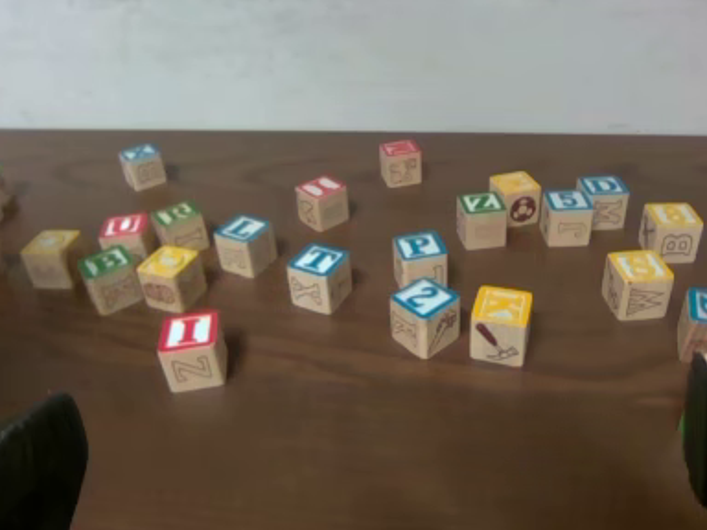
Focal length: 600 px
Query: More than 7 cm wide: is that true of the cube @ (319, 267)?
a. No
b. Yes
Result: a.
